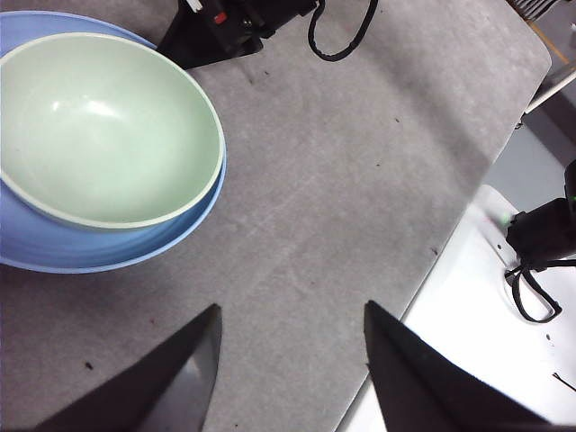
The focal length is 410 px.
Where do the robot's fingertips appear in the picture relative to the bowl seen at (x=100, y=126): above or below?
Below
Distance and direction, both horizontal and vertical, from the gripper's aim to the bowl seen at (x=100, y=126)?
5.5 in to the left, 1.1 in up
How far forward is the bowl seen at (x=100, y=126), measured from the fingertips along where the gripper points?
Around 7.5 in
